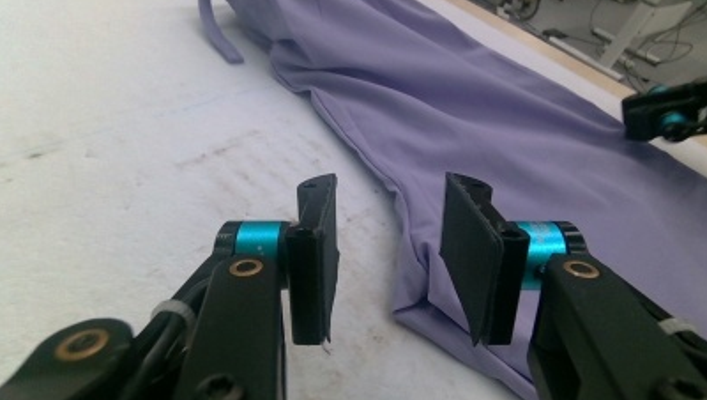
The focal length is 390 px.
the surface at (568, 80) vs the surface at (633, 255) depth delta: 15.9 cm
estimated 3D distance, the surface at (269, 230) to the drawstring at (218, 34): 22.0 cm
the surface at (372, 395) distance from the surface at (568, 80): 35.9 cm
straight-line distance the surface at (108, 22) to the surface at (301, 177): 18.1 cm
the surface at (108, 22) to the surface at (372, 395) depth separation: 12.4 cm
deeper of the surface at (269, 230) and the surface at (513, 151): the surface at (513, 151)
